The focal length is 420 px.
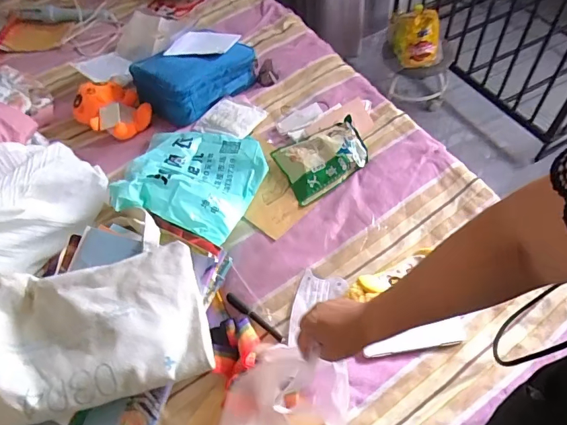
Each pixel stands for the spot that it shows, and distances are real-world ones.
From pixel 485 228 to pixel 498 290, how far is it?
73mm

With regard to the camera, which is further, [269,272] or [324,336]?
[269,272]

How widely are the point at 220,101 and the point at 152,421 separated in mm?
769

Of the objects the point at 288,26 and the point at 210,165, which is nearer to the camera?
the point at 210,165

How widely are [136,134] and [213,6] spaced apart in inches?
25.92

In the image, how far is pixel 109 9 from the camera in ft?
4.826

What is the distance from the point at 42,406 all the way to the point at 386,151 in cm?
77.6

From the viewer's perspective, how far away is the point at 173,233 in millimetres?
778

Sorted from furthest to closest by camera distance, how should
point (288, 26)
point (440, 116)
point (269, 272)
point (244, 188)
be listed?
point (440, 116), point (288, 26), point (244, 188), point (269, 272)

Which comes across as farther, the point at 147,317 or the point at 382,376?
the point at 382,376

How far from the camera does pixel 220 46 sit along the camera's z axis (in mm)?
1187

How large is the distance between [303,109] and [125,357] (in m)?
0.727

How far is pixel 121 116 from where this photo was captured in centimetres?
101.8

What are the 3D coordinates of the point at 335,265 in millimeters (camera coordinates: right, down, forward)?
(101, 103, 812)

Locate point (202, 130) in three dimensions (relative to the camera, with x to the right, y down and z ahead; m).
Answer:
(-0.194, -0.200, 1.034)

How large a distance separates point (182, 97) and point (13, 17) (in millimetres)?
836

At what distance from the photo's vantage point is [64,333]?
1.820 feet

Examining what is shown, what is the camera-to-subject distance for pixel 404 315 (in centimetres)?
45.1

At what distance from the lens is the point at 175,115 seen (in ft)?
3.424

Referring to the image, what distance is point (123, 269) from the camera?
1.953ft

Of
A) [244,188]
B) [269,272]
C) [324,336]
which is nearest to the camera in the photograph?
[324,336]

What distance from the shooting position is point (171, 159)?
93.2cm

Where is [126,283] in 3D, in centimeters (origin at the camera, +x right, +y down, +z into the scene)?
(-21.2, 9.5, 58.3)
